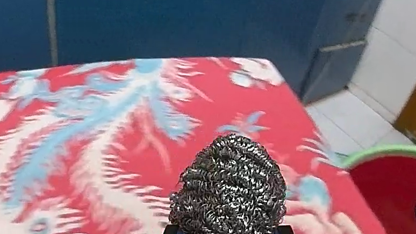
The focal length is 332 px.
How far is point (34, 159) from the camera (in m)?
0.23
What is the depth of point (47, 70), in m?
0.31
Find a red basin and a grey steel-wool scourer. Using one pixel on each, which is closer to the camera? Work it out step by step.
Red basin: pixel (389, 190), depth ≈ 41.3 cm
Grey steel-wool scourer: pixel (231, 198), depth ≈ 11.0 cm
Depths: 11.0 < 41.3
Answer: grey steel-wool scourer
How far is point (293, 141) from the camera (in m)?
0.31
